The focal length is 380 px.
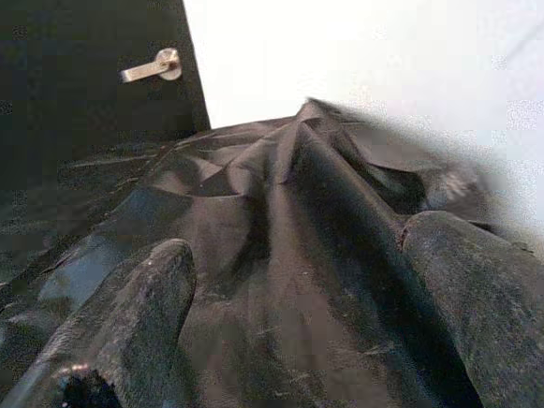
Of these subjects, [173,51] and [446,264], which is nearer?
[446,264]

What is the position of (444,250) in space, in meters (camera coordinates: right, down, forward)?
(0.039, 0.011, 0.085)

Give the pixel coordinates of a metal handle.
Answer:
[152, 66]

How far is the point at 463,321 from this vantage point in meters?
0.08

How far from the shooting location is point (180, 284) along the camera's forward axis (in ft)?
0.31

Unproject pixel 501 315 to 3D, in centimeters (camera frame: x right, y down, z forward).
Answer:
(4.2, 2.0, 6.8)

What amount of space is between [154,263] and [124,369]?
25mm

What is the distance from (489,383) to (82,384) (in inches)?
2.77

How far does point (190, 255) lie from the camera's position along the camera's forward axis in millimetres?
104

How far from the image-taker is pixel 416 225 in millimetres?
101

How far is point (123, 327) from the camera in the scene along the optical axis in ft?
0.21

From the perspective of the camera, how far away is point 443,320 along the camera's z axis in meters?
0.09

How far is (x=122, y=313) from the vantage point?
6.6 cm

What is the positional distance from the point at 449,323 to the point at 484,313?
0.041 feet

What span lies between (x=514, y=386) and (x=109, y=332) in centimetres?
6.9

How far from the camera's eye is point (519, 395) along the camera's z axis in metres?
0.06

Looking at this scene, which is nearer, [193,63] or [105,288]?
[105,288]

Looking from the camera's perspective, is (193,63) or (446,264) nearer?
(446,264)
